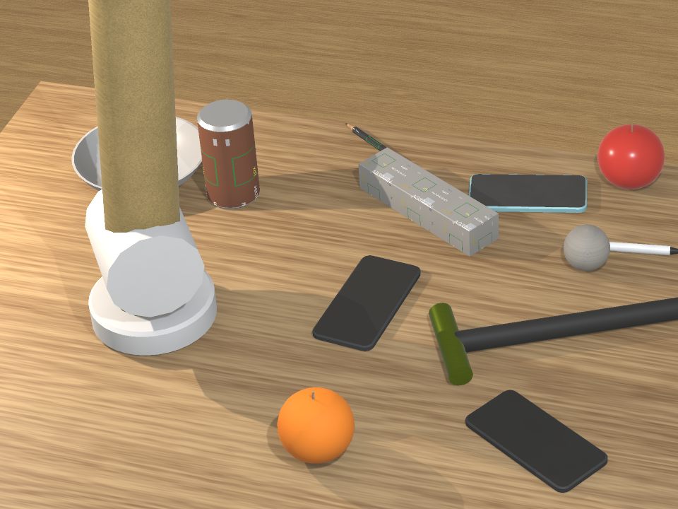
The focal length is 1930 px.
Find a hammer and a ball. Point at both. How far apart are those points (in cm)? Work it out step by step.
Hammer: at (536, 330), depth ~ 211.9 cm
Ball: at (586, 247), depth ~ 219.2 cm
Offset across the image ~ 11.2 cm
Depth offset = 219.2 - 211.9 = 7.3 cm
Total distance = sqrt(offset across the image**2 + depth offset**2) = sqrt(11.2**2 + 7.3**2) = 13.4 cm
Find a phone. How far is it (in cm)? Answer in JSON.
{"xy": [537, 440], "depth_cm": 200.2}
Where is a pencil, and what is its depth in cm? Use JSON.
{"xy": [366, 137], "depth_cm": 245.1}
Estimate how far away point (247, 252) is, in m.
2.294
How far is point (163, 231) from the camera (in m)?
2.080
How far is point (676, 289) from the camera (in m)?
2.192
